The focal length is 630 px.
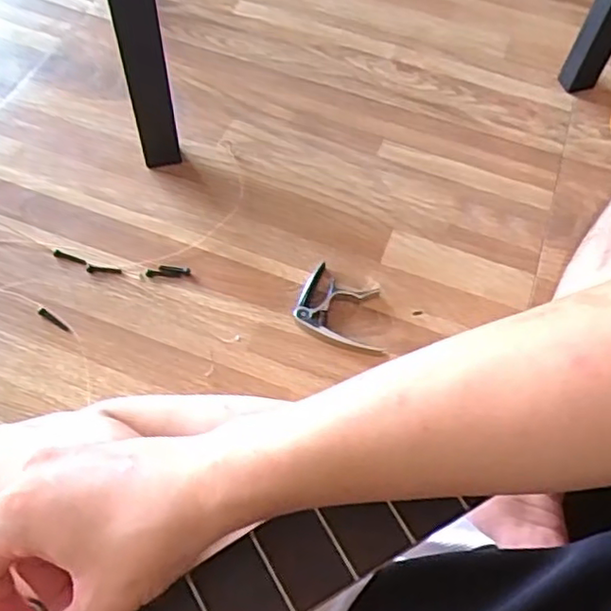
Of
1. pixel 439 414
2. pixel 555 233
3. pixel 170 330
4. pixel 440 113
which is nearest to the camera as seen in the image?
pixel 439 414

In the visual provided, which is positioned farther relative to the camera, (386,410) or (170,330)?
(170,330)

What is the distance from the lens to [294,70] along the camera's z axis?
0.74m

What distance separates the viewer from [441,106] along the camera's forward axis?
727mm

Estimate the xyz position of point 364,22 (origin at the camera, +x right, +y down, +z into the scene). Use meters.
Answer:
(0.074, -0.353, 0.791)

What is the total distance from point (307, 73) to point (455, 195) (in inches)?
9.21

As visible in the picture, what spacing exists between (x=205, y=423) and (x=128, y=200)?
0.32 metres

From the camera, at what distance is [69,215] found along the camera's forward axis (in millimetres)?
620

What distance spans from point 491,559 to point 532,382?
0.474ft

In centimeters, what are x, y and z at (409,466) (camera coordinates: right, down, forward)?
(4.2, 6.5, 25.7)

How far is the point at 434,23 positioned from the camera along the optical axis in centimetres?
80.2

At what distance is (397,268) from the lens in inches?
23.99

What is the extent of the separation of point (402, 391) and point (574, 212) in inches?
18.94

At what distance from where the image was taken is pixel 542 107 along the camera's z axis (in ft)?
2.41

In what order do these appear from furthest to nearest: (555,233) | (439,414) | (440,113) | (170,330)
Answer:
(440,113), (555,233), (170,330), (439,414)

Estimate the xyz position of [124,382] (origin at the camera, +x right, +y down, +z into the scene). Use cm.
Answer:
(-15.3, 6.5, 53.6)

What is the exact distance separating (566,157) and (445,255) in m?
0.20

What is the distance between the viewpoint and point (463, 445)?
0.25m

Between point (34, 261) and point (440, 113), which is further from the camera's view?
point (440, 113)

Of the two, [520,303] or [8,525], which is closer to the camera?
[8,525]

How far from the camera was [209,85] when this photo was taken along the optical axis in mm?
722

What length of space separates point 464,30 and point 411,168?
0.829 ft

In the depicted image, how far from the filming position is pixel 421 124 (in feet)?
2.33
